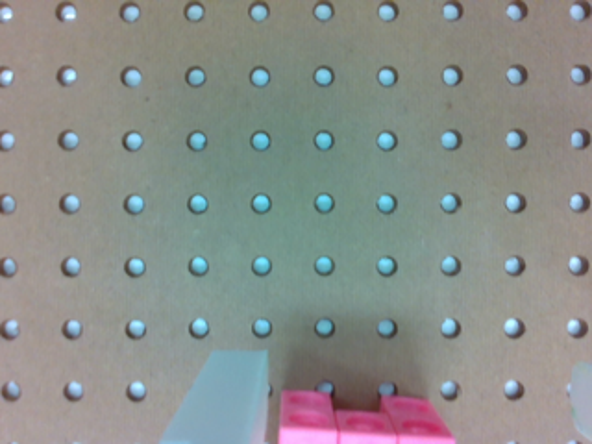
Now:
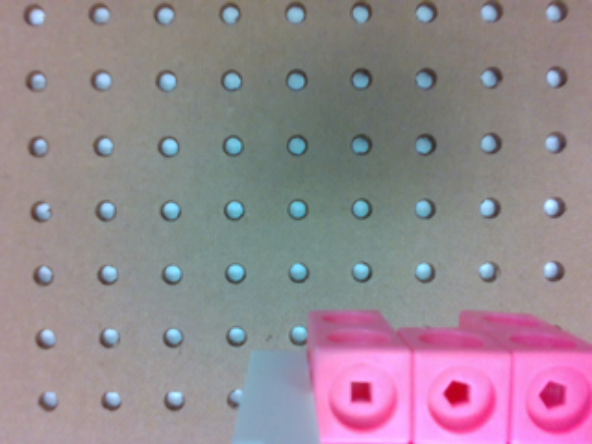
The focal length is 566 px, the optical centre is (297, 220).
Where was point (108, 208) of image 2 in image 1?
[74, 326]
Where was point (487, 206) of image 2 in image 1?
[448, 326]
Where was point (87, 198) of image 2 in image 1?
[54, 318]
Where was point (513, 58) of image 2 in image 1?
[473, 184]
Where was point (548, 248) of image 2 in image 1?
[508, 369]
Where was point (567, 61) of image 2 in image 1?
[526, 187]
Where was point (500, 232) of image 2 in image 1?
[461, 352]
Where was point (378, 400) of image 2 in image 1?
out of view
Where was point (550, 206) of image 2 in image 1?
[510, 327]
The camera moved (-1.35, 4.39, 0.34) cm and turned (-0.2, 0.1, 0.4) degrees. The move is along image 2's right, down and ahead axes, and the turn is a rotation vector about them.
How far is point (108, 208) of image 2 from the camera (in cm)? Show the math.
Same point in image 1: (74, 326)
Lens distortion: small
Without the rotation = (74, 326) rotated by (0.2, -0.1, -0.4) degrees = (74, 326)
Parallax in y = 326 - 208 = 118 px
Pixels from centre = 326 - 220 = 106 px
Depth = (focal length × move down - pixels from centre × move ahead) / parallax = (566 × 4.39 - 106 × 0.34) / 118 = (2484.74 - 36.04) / 118 = 2448.7 / 118 = 20.8 cm
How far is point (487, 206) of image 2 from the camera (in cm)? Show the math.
Same point in image 1: (448, 326)
Lens distortion: small
Without the rotation = (448, 326) rotated by (0.2, -0.1, -0.4) degrees = (448, 323)
Parallax in y = 323 - 206 = 117 px
Pixels from centre = 323 - 220 = 103 px
Depth = (focal length × move down - pixels from centre × move ahead) / parallax = (566 × 4.39 - 103 × 0.34) / 117 = (2484.74 - 35.02) / 117 = 2449.72 / 117 = 20.9 cm
